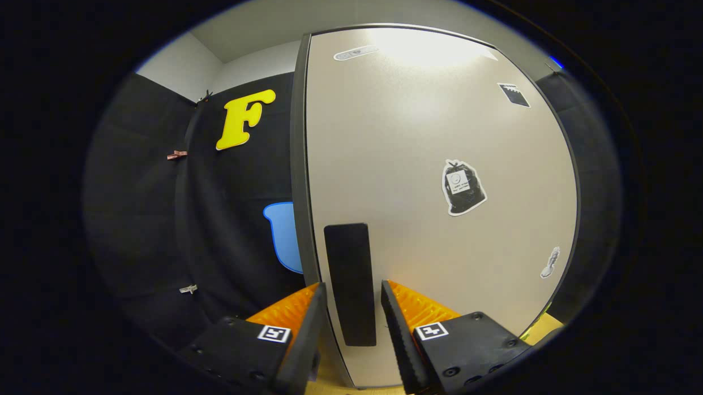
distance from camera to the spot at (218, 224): 59 cm
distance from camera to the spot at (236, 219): 61 cm
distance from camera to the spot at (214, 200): 60 cm
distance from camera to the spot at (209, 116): 62 cm
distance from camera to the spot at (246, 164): 62 cm
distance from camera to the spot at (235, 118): 62 cm
